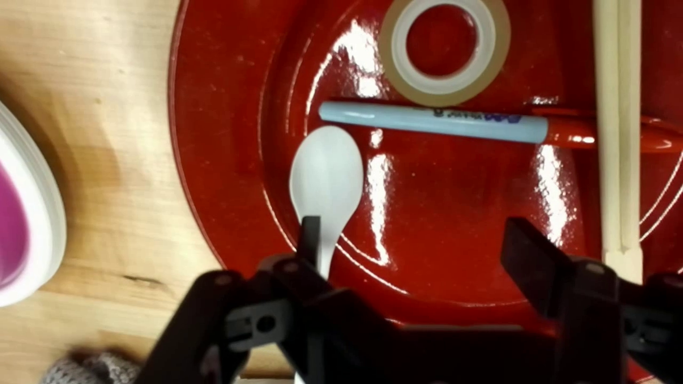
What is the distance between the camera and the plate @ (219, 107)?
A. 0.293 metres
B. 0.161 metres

B

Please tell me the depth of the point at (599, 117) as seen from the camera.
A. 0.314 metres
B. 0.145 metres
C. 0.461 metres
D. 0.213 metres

B

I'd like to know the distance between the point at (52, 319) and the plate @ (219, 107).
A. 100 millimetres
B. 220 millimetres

B

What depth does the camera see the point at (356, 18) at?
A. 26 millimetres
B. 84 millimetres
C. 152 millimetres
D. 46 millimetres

C

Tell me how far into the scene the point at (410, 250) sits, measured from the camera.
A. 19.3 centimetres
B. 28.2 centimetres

A

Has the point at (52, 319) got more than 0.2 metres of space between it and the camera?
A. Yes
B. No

A

